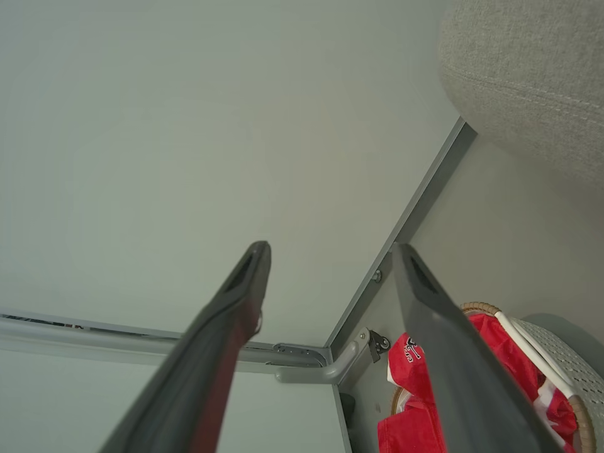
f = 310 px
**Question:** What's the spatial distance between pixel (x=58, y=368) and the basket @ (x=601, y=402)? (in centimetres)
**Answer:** ~92.0 cm.

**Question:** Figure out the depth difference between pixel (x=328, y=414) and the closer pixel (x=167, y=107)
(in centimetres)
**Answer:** ~21.5 cm.

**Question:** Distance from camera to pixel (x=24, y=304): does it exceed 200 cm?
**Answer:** No.

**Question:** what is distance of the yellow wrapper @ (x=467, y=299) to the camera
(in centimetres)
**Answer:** There isn't a yellow wrapper in this view.

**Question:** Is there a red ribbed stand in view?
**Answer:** No.

